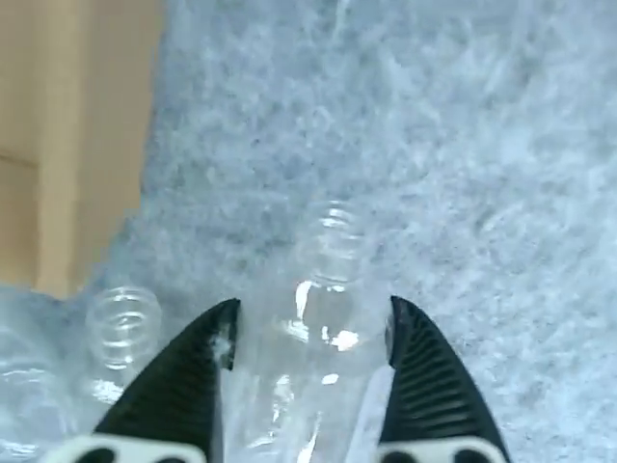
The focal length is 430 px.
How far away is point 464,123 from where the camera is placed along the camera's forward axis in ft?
0.340

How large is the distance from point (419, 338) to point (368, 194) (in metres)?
0.039

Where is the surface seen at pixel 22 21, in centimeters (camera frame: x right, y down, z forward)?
(-6.7, -4.7, 9.7)

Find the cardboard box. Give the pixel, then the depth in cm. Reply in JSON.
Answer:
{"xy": [67, 124], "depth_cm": 6.7}

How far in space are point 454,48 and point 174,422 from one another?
96mm

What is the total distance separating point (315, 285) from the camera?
5.00 inches

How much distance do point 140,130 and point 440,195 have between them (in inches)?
2.99

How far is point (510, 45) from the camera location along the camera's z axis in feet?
0.309

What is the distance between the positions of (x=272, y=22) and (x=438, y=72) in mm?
38

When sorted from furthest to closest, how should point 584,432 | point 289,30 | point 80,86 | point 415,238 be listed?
point 584,432 > point 415,238 > point 289,30 > point 80,86

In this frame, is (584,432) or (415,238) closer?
(415,238)

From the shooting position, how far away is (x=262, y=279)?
0.132 m

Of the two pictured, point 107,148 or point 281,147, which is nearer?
point 107,148

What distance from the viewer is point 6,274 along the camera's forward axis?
89 millimetres

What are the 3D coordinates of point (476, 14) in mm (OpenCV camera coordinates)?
(33, -46, 91)

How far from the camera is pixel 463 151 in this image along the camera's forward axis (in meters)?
0.108

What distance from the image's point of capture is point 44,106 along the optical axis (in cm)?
6.5

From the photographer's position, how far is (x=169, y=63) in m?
0.101

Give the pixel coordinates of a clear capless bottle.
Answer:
(325, 333)
